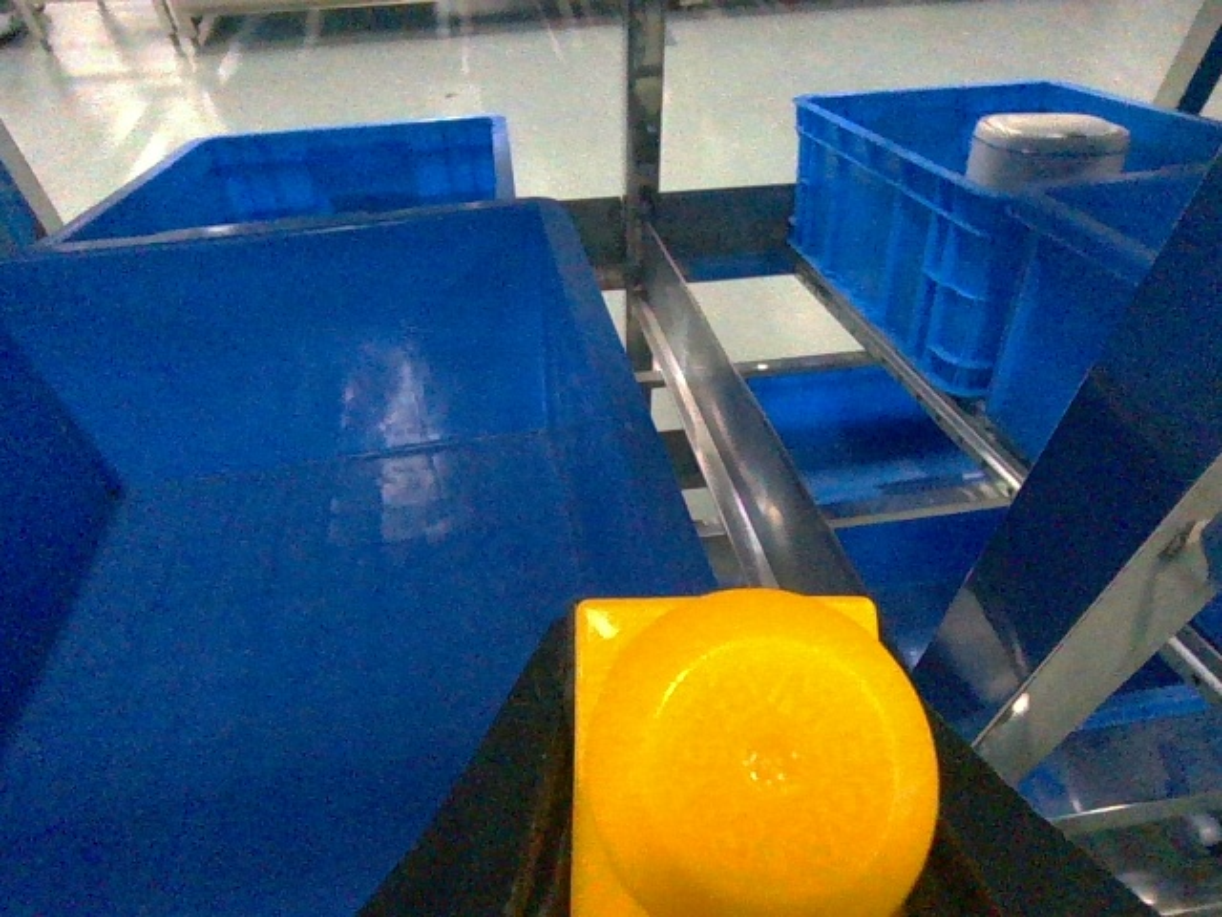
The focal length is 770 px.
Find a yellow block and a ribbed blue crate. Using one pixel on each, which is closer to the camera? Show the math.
Yellow block: pixel (757, 763), depth ≈ 6.1 cm
Ribbed blue crate: pixel (413, 163), depth ≈ 84.7 cm
Compare the depths: 6.1 < 84.7
Closer: yellow block
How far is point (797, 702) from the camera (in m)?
0.063
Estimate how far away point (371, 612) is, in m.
0.436
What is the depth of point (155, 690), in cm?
40.0
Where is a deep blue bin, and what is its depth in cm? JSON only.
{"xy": [319, 467], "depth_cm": 53.0}
